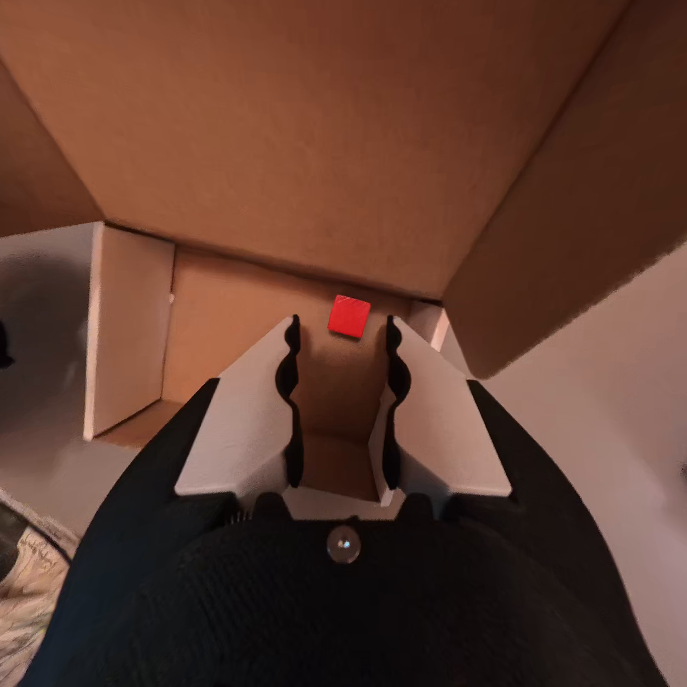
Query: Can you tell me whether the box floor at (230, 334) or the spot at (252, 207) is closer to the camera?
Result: That's the spot at (252, 207).
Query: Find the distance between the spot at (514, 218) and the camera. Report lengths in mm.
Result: It's roughly 73 mm from the lens.
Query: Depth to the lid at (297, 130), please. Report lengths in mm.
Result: About 74 mm.
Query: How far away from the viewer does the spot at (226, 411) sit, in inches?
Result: 3.1 in from the camera.
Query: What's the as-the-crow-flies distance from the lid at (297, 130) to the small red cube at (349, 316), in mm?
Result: roughly 99 mm
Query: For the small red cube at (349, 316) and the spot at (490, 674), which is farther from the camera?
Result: I'd go with the small red cube at (349, 316).
